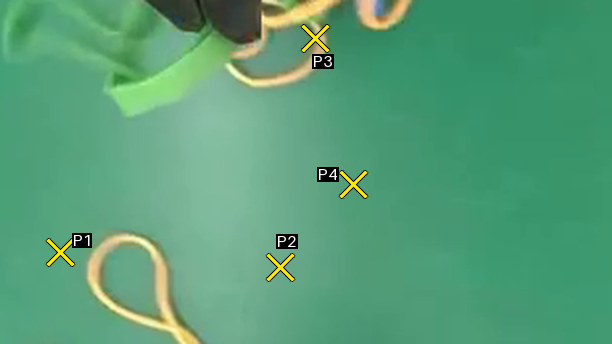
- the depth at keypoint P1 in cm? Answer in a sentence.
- Keypoint P1 is at a depth of 27.7 cm.
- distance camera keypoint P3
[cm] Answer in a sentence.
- The image puts keypoint P3 at a depth of 24.9 cm.
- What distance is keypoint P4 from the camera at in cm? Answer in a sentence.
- The depth at keypoint P4 is 26.0 cm.
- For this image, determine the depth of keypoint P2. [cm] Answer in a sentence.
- Along the camera's viewing axis, keypoint P2 is 26.9 cm out.
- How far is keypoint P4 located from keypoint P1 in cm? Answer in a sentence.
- The straight-line distance between keypoint P4 and keypoint P1 is 13.0 cm.
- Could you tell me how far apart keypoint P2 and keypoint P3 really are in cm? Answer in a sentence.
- Keypoint P3 lies at a distance from keypoint P2 of about 9.5 cm.
